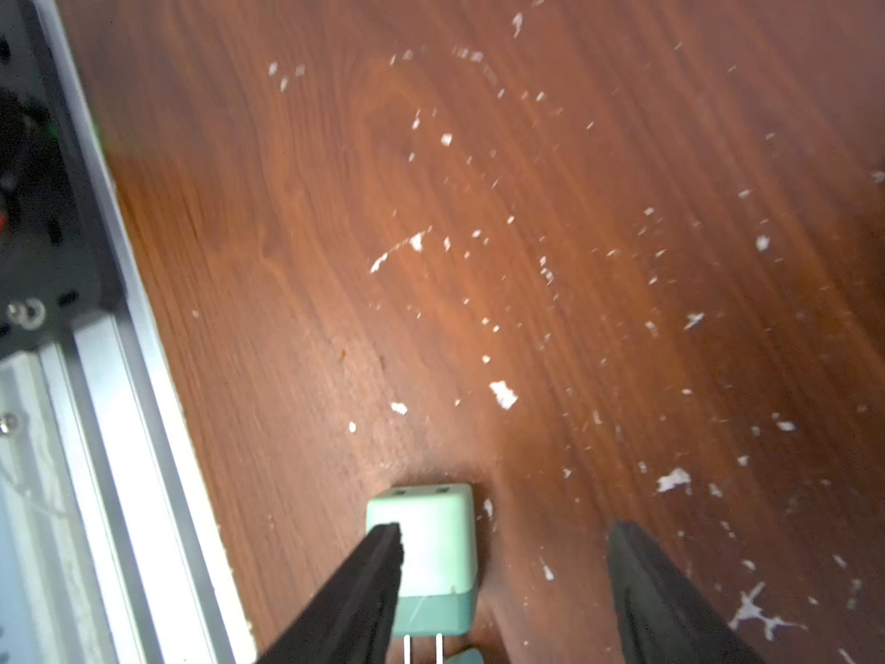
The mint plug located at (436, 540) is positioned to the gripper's left.
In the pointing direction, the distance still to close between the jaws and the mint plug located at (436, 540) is 1.3 inches.
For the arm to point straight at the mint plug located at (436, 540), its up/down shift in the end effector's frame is 1.7 inches down.
